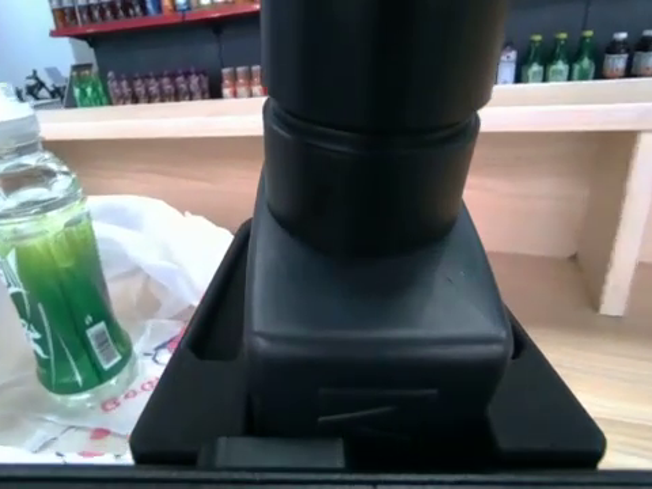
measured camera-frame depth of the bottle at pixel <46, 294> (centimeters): 28
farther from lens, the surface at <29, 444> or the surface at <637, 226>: surface at <637, 226>
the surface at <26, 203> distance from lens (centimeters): 26
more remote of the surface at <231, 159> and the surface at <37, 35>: surface at <37, 35>
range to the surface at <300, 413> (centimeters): 6
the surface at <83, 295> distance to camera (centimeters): 30
